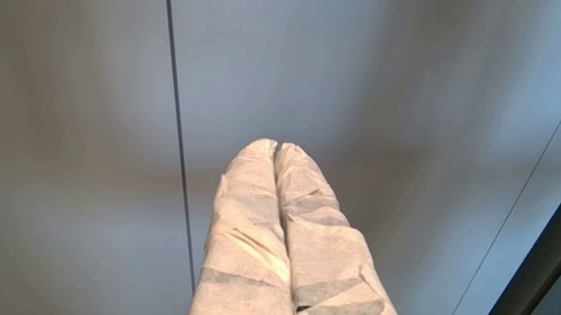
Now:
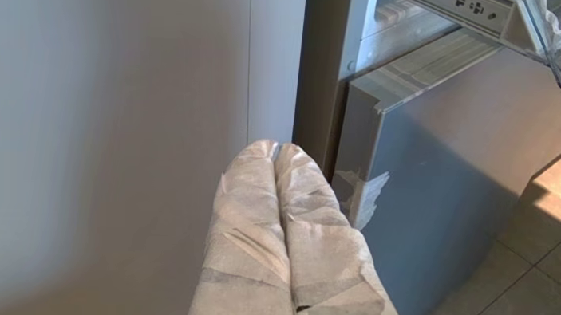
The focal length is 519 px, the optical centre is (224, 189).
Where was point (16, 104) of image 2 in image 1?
out of view
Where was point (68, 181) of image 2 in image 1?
[276, 52]
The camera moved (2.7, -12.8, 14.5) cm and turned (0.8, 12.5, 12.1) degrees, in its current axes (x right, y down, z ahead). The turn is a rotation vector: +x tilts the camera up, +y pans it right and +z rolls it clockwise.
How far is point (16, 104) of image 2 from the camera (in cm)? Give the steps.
In image 1: out of view, so can't triangulate
Estimated depth ≈ 33.7 cm
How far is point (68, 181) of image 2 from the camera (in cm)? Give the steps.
In image 1: (276, 52)
Lens distortion: small
Without the rotation = (276, 52) rotated by (-0.8, -12.5, -12.1) degrees = (134, 63)
Disparity in y = 63 − 181 = -118 px
Pixels from centre = 63 − 189 = -126 px
Depth = (focal length × move down − pixels from centre × move ahead) ÷ disparity = (519 × (-12.8) − (-126) × 14.5) ÷ (-118) = (-6643.2 − (-1827)) ÷ (-118) = -4816.2 ÷ (-118) = 40.8 cm
